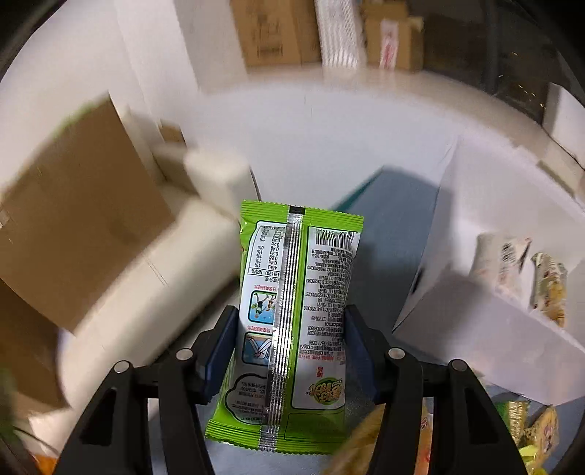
**Question:** what's the real distance the spot at pixel (279, 182) to the grey-blue tabletop at (395, 219)
Measure in millimeters. Reply in plain English.
**Answer:** They're about 391 mm apart.

